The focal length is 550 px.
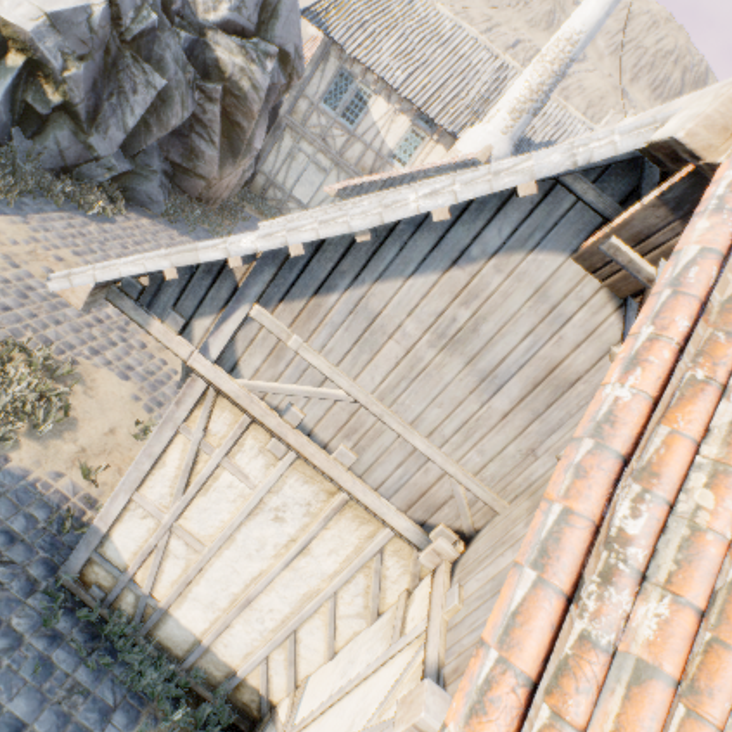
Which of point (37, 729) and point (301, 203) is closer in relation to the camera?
point (37, 729)

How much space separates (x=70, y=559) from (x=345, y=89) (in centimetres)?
1787

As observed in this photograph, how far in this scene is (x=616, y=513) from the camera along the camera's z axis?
5.37 feet

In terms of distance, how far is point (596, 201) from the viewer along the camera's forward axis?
10.6 ft

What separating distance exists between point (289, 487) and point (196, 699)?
2.43 m

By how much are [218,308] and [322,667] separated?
334cm

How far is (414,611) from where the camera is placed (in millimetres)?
4152

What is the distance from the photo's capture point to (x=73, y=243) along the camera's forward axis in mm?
10069

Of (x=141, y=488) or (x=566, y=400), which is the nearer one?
(x=566, y=400)

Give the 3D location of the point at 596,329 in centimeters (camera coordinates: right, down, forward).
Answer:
(135, -21, 345)

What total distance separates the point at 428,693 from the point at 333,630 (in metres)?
2.16

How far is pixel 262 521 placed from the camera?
14.9 feet

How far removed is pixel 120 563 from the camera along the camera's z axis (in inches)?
196

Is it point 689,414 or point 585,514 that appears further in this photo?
point 689,414

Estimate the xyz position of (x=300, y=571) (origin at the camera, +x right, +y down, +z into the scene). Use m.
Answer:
(-0.58, 1.76, 4.64)

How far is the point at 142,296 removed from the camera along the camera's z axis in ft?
12.8

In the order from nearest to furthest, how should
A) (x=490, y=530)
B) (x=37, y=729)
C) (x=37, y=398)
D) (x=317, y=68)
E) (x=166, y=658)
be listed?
(x=490, y=530), (x=37, y=729), (x=166, y=658), (x=37, y=398), (x=317, y=68)

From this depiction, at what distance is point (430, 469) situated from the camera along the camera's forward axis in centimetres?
392

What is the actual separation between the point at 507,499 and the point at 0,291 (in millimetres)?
7732

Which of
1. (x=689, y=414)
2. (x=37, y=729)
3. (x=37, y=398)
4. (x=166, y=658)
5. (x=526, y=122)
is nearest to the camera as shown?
(x=689, y=414)

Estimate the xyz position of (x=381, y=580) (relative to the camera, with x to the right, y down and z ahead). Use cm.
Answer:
(11, 176, 451)

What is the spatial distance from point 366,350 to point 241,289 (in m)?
0.94

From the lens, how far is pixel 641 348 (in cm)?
181
